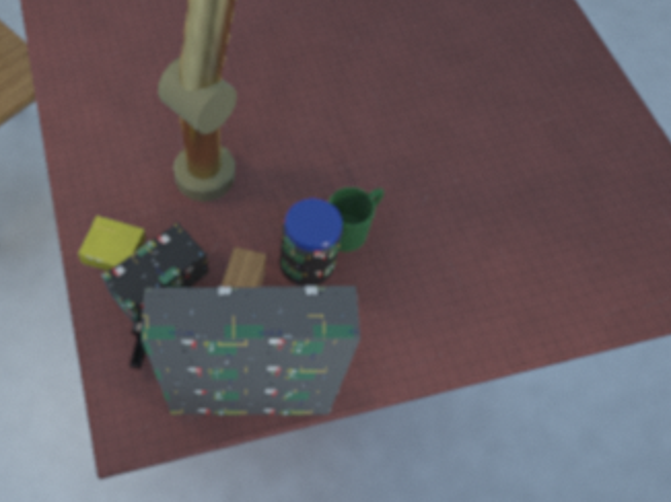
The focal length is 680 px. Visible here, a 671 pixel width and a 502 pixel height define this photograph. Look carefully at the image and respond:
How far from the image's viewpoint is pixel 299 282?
99.9 cm

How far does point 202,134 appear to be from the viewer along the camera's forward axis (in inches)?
37.23

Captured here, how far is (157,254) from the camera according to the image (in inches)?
36.94

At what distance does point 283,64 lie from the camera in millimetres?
1213

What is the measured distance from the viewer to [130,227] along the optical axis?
99.6 cm

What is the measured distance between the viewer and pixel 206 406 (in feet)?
2.849

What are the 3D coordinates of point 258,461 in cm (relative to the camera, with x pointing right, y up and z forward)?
(-20.8, -56.0, 177.1)

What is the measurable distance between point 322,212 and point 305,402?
0.253 metres

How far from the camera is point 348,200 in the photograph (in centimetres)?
104.3

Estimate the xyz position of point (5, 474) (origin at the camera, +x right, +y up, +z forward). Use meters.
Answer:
(-0.875, -0.596, 1.662)

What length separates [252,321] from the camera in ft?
2.180

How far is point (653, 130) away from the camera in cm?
122.0

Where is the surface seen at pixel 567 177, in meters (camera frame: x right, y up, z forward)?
(0.351, 0.111, 1.158)
